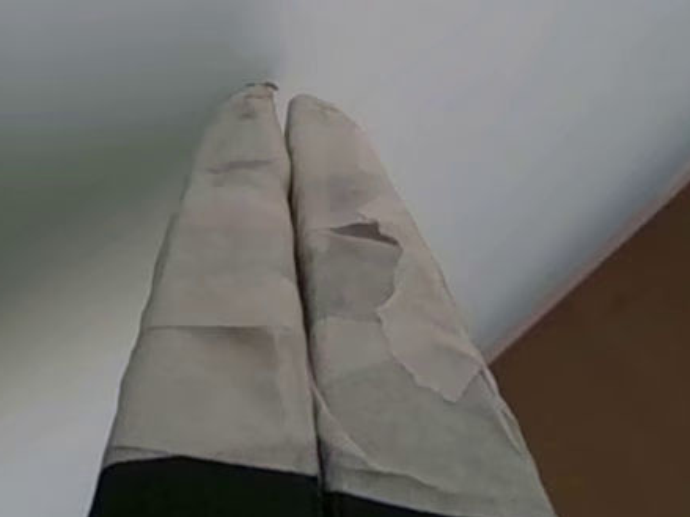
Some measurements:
1. How long would a straight line from the surface at column 616, row 445 to the surface at column 632, row 351 be, in cm?
10.8
2. how far away is the surface at column 640, row 407 from the camera in this shot
(Unit: cm)
108.8
3. i need the depth for the surface at column 616, row 445
(Unit: cm)
106.4
4. What depth does the camera see the surface at column 632, row 351 at, in cm?
111.9
5. What's the length of the vector from the surface at column 640, row 407 to the surface at column 609, row 459, in cm?
6.9
6. Quick one: depth of the surface at column 609, row 459, in cm?
105.5
7. depth from camera for the surface at column 660, row 502
(Unit: cm)
104.7
